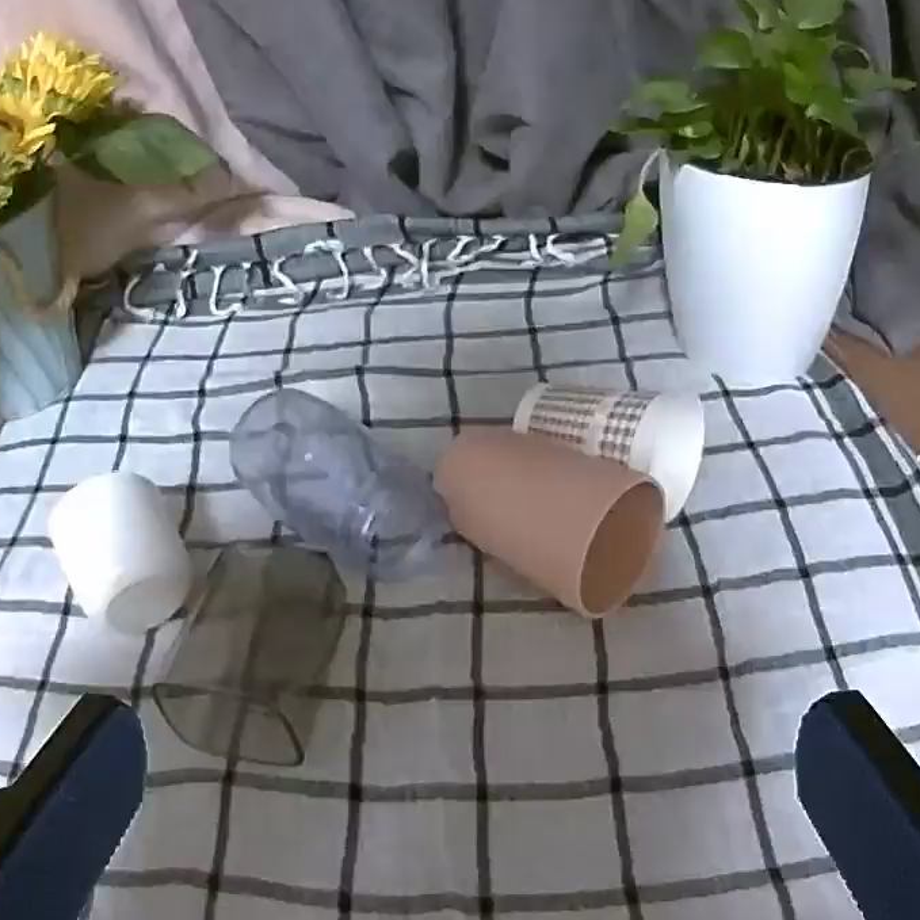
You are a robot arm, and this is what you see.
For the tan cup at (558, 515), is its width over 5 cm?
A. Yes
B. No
A
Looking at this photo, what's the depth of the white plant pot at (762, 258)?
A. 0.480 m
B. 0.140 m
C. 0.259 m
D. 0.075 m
A
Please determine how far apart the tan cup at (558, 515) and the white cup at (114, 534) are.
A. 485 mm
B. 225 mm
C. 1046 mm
B
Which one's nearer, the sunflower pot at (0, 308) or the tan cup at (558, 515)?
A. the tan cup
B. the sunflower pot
A
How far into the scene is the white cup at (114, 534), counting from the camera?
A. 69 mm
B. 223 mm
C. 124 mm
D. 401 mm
D
